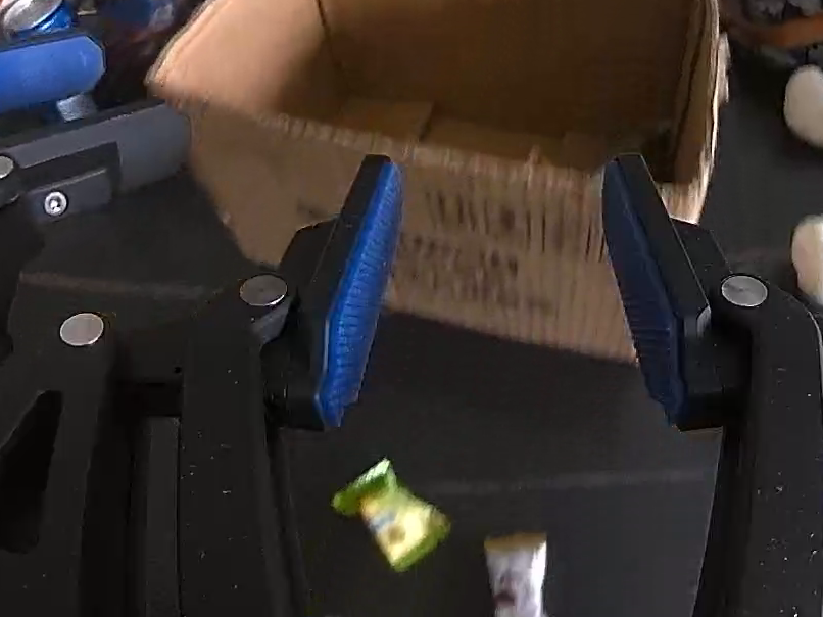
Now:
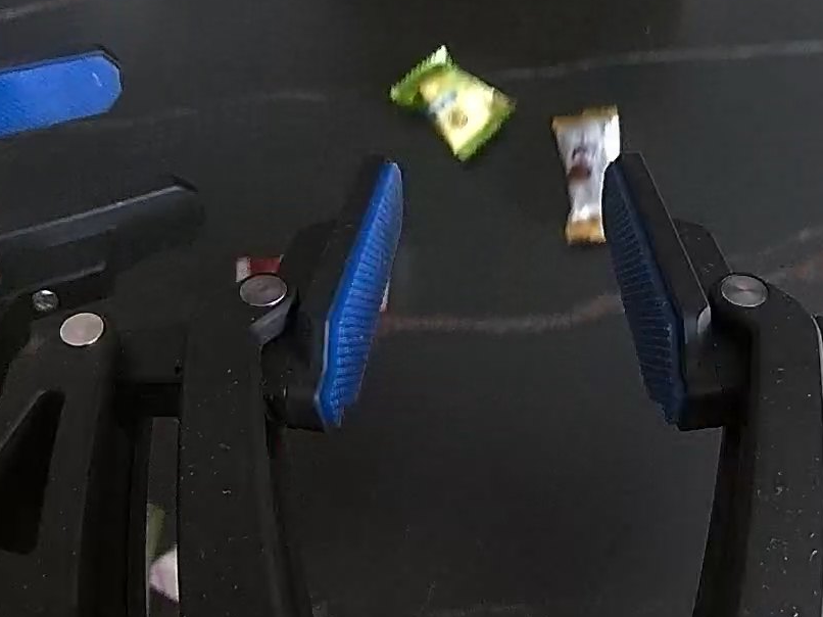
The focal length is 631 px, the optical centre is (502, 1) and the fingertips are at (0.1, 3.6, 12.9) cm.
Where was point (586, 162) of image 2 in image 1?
[511, 591]
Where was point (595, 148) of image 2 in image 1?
[521, 578]
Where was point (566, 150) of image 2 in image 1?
[494, 574]
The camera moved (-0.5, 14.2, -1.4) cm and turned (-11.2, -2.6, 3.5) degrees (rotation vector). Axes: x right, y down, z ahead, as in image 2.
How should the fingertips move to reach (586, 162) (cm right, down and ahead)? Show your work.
Match in image 1: (511, 591)
Lens distortion: too large to triangulate
Depth by eye ≈ 23.0 cm
Right of the camera ≈ 3.2 cm
Down from the camera ≈ 6.1 cm
Offset = (right, down, depth) − fingertips = (3.2, 6.1, 23.0) − (0.1, 3.6, 12.9) = (3.1, 2.5, 10.1) cm
Is that point where the fingertips would close? no
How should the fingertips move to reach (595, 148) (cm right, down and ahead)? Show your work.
Match in image 1: (521, 578)
Lens distortion: too large to triangulate
Depth by eye ≈ 23.3 cm
Right of the camera ≈ 3.6 cm
Down from the camera ≈ 5.6 cm
Offset = (right, down, depth) − fingertips = (3.6, 5.6, 23.3) − (0.1, 3.6, 12.9) = (3.5, 2.0, 10.4) cm
Is that point where the fingertips would close? no
